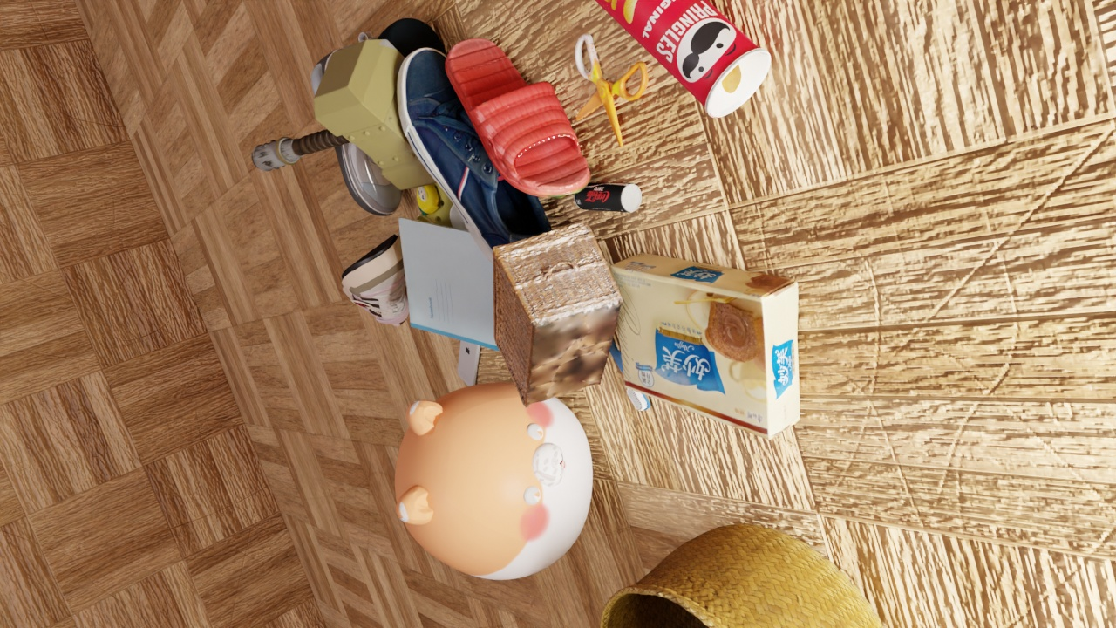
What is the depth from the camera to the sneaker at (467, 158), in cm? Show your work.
Opposite edges: (404, 59), (523, 240)
Real size across the view ≈ 26.0 cm
Apparent size = √((523 - 404)² + (240 - 59)²) = 217 px
Focal length ≈ 800 px
Depth = focal length × real size / apparent size = 800 × 26.0 / 217 = 95.9 cm
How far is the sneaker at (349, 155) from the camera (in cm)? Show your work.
Opposite edges: (313, 66), (391, 215)
Real size across the view ≈ 25.1 cm
Apparent size = √((391 - 313)² + (215 - 66)²) = 168 px
Depth = focal length × real size / apparent size = 800 × 25.1 / 168 = 119.5 cm
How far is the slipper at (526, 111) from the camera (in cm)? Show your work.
Opposite edges: (477, 38), (559, 196)
Real size across the view ≈ 20.3 cm
Apparent size = √((559 - 477)² + (196 - 38)²) = 178 px
Depth = focal length × real size / apparent size = 800 × 20.3 / 178 = 91.2 cm
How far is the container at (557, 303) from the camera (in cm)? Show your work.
Opposite edges: (555, 229), (555, 397)
Real size across the view ≈ 19.6 cm
Apparent size = 397 - 229 = 168 px
Depth = focal length × real size / apparent size = 800 × 19.6 / 168 = 93.3 cm
